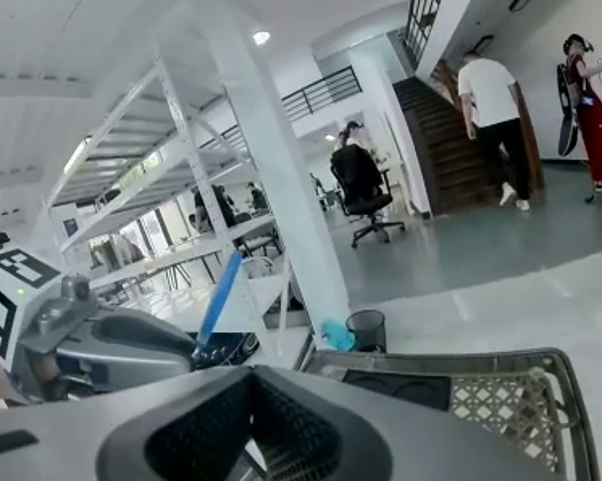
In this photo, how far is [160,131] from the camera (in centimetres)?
147.4

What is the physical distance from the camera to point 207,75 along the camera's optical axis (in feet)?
3.922

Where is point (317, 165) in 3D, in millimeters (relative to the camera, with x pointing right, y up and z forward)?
(471, 2060, 6635)

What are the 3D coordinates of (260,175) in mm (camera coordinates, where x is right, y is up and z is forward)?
(-222, 372, 1345)

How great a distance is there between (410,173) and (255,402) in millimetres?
3313

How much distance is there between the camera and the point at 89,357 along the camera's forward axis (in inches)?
4.83

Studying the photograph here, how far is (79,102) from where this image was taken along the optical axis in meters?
1.589

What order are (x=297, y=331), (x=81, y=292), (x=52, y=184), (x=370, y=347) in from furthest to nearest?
(x=52, y=184)
(x=297, y=331)
(x=370, y=347)
(x=81, y=292)

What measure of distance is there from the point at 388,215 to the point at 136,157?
3114 mm

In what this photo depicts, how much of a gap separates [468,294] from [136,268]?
6.469 ft

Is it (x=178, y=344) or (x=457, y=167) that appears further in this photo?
(x=457, y=167)

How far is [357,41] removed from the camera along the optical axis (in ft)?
21.261

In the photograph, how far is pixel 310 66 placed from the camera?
6.178m

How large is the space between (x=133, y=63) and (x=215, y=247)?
184.8cm

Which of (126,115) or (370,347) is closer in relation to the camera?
(126,115)

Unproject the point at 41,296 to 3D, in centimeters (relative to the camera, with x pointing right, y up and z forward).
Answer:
(-19.2, -4.1, 11.8)

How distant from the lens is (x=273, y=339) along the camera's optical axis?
1639mm

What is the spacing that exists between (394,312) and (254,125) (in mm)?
1361

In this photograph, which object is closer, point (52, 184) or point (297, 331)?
point (297, 331)

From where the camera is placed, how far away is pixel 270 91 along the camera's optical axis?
1.288 m

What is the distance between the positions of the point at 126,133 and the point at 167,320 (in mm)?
1243

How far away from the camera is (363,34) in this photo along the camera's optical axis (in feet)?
20.356

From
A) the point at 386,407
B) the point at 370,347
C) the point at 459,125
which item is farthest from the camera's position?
the point at 459,125
